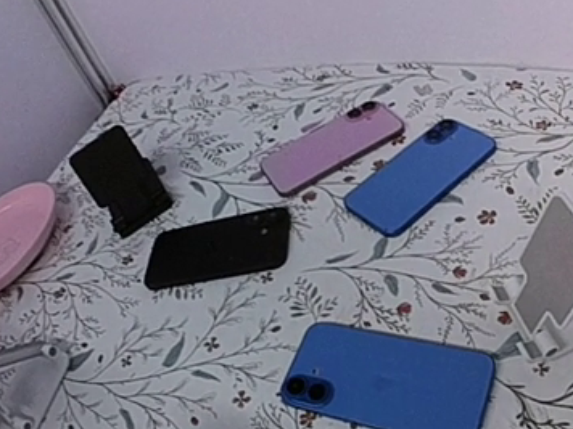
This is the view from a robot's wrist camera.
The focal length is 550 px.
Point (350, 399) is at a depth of 0.36 metres.
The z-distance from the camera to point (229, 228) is 0.53 metres.
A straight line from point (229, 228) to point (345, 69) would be 0.27 metres long.
